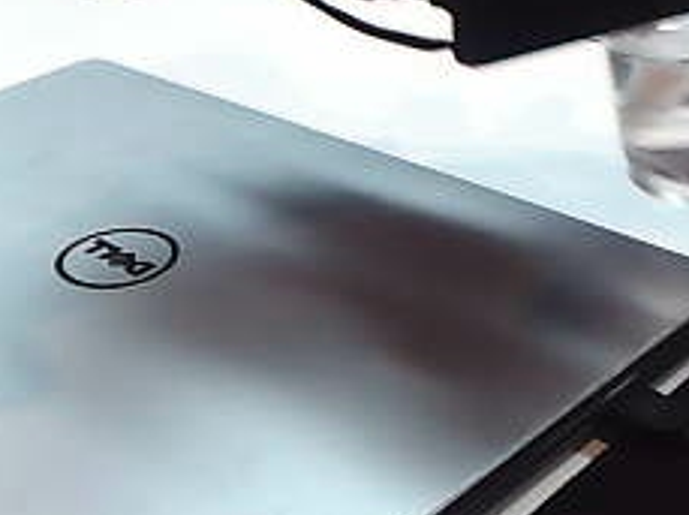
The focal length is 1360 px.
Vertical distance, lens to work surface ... 22.9cm
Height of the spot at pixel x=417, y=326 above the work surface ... 1.9cm
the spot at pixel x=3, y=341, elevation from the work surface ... 1.9cm
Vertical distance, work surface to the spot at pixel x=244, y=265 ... 1.9cm
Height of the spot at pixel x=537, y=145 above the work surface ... 0.0cm
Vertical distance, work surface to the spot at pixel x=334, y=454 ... 1.9cm
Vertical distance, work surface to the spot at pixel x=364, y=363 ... 1.9cm
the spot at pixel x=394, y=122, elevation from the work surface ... 0.0cm
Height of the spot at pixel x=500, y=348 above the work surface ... 1.9cm
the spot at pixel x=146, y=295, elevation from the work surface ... 2.0cm
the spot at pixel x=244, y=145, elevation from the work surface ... 2.0cm
